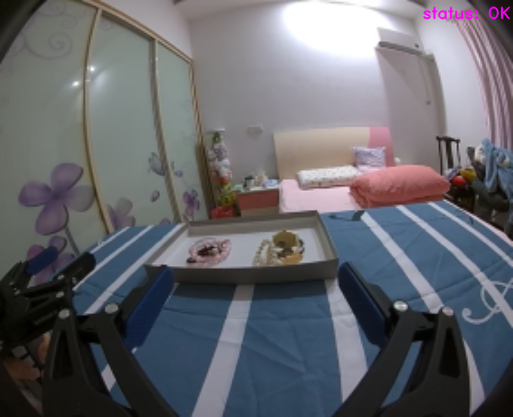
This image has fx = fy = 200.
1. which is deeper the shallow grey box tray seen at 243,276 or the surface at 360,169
The surface at 360,169
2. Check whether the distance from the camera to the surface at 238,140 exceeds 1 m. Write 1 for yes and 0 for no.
1
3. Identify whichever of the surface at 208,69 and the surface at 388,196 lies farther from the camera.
The surface at 208,69
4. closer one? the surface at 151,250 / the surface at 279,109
The surface at 151,250
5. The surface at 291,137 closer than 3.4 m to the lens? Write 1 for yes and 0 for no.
1
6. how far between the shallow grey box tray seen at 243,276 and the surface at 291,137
2.11 m
